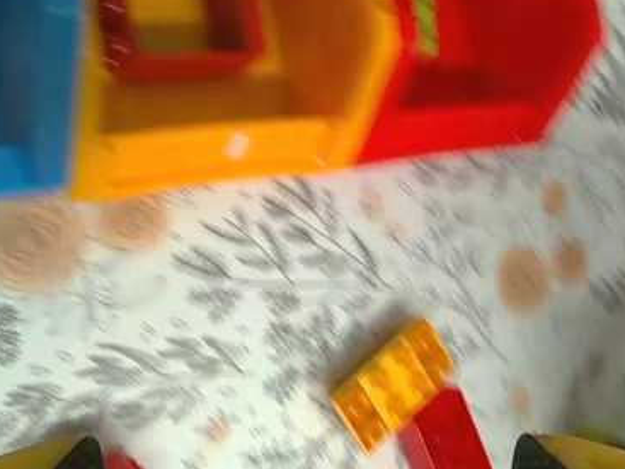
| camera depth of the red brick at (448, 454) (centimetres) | 31.6 |
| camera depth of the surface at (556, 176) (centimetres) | 39.7 |
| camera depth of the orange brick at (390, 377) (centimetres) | 30.7 |
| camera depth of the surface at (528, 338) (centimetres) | 37.6 |
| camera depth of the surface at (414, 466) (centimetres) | 32.4 |
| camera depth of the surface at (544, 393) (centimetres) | 37.8 |
